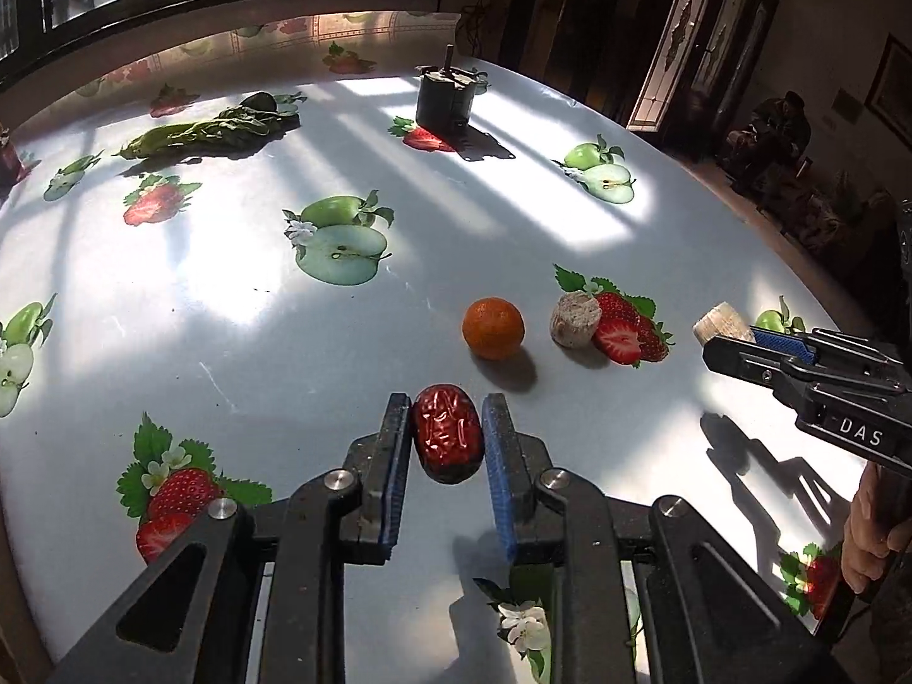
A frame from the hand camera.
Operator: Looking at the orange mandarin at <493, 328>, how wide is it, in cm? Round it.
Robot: My estimate is 3 cm.
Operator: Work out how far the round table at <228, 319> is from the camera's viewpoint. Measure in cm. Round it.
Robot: It's roughly 19 cm from the lens.
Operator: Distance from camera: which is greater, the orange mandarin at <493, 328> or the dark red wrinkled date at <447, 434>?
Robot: the orange mandarin
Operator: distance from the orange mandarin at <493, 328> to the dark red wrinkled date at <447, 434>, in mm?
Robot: I get 88 mm.
